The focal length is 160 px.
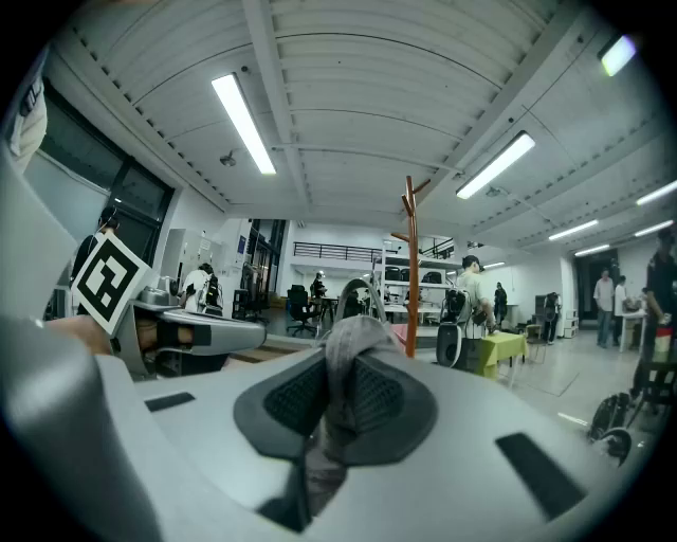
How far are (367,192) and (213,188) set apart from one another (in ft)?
9.274

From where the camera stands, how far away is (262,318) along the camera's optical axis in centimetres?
351.0

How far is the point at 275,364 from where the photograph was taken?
74 millimetres

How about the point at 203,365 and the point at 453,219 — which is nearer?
the point at 203,365

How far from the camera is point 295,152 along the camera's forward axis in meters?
1.612

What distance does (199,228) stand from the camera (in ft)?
7.626

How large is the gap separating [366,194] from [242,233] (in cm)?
318.5

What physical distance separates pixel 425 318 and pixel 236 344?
5046 mm

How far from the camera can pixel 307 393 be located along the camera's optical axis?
0.076 meters

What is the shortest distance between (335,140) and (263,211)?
2.065m

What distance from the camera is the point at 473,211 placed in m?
2.352

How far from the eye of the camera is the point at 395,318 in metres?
4.131

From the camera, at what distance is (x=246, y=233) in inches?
152.18

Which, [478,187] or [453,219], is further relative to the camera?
[453,219]

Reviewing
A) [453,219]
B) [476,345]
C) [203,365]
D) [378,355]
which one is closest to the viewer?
[378,355]

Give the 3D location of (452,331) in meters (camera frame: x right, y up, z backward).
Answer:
(1.124, -0.629, -1.334)

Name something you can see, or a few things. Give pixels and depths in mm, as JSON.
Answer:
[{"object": "cap", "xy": [353, 339], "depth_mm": 95}]

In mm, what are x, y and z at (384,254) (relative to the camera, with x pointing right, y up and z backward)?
(674, 209, -2317)
